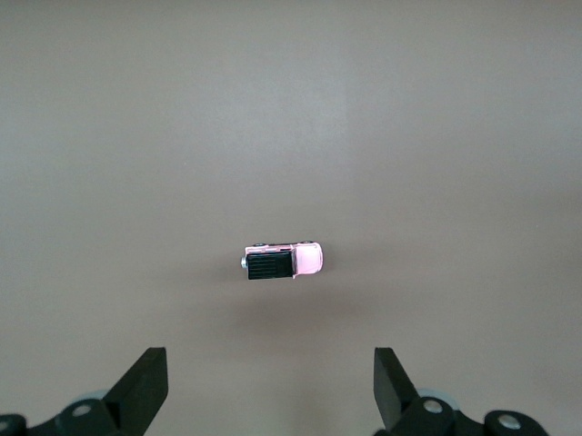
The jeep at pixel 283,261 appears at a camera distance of 559 mm.
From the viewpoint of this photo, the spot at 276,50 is 555 mm away.
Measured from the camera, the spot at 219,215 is 591 mm away.
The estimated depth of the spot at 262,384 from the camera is 632 mm.
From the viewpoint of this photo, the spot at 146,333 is 617 mm away.
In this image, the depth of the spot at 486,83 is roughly 564 mm.
